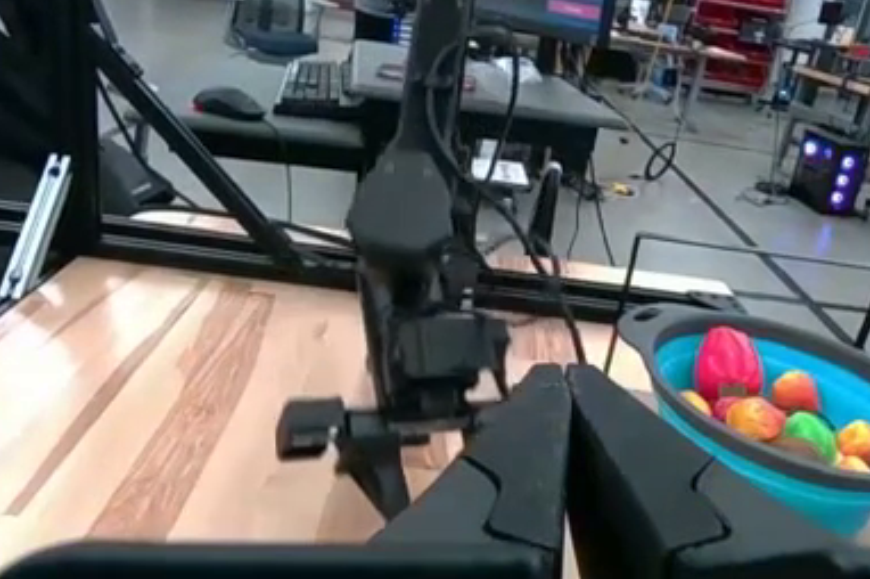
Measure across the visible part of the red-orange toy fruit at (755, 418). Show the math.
Real size ≈ 3.2 cm
Edges: (733, 404), (779, 434)
Size in pixels = √((779 - 733)² + (434 - 404)²) = 55 px
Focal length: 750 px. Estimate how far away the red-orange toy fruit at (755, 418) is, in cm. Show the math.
Distance = focal length × real size / size in pixels = 750 × 3.2 / 55 = 43.6 cm
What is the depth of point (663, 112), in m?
5.70
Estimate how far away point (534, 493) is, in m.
0.07
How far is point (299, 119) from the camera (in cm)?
120.2
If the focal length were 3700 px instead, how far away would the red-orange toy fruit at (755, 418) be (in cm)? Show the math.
Distance = focal length × real size / size in pixels = 3700 × 3.2 / 55 = 215.3 cm
